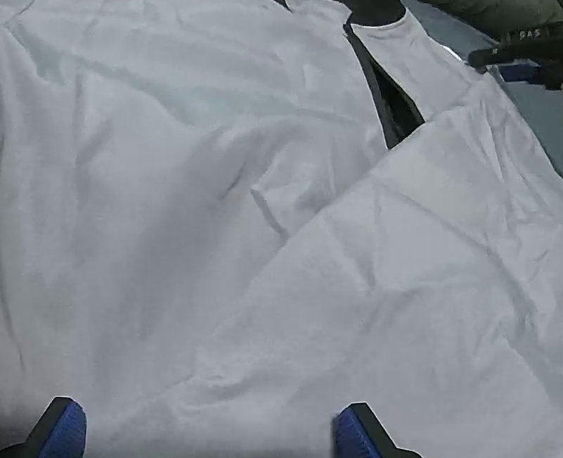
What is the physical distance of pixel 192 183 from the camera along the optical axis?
0.471 ft

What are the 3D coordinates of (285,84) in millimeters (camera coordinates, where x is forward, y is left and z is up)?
(215, -4, 75)

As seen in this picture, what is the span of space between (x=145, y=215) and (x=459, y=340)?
122mm

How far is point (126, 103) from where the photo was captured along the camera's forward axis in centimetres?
14.6

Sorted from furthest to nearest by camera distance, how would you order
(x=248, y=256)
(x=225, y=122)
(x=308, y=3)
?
(x=308, y=3) > (x=225, y=122) > (x=248, y=256)

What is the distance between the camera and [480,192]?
237 mm

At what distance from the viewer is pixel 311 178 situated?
17.7 centimetres

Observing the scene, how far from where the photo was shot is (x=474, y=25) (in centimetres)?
82.5

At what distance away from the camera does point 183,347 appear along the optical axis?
4.50 inches

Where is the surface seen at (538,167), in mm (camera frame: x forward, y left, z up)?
(323, -221, 58)

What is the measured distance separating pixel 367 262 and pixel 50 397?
114mm

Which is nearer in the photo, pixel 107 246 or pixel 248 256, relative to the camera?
pixel 107 246

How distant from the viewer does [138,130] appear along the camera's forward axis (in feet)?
0.470

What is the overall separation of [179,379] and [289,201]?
7.9cm

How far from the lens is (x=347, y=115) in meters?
0.228

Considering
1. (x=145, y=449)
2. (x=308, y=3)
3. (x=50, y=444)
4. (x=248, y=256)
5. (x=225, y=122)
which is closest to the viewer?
(x=50, y=444)

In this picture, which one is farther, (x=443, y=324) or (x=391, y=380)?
(x=443, y=324)

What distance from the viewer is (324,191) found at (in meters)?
0.178

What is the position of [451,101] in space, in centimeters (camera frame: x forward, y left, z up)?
(33.3, -14.4, 10.8)

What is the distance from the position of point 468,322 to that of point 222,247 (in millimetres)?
101

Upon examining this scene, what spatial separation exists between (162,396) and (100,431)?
0.062 ft

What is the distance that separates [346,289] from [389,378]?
0.033 meters

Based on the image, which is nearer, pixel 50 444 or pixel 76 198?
pixel 50 444
